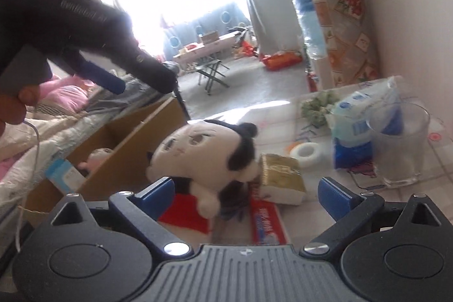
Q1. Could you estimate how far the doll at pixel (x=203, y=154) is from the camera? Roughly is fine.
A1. About 27 centimetres

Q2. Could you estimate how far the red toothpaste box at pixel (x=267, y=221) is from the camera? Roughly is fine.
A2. About 24 centimetres

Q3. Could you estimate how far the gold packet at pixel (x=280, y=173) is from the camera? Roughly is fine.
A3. About 28 centimetres

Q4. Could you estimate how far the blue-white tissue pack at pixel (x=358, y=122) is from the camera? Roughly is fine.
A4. About 26 centimetres

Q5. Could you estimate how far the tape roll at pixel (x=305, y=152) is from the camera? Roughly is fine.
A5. About 35 centimetres

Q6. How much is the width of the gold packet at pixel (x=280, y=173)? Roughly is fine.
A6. About 5 centimetres

